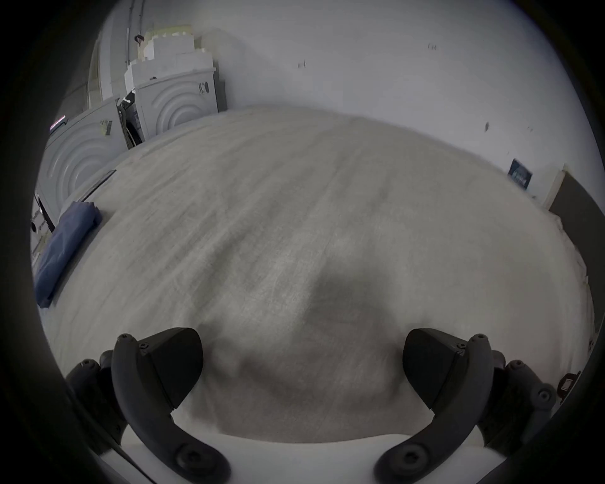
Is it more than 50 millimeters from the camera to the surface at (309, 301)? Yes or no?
Yes.

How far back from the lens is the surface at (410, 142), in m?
Around 0.316 meters.

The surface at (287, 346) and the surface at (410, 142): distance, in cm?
Around 44.5 centimeters.

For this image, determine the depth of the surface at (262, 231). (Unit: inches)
Around 4.4 inches.

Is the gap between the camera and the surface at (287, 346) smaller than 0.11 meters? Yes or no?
Yes.

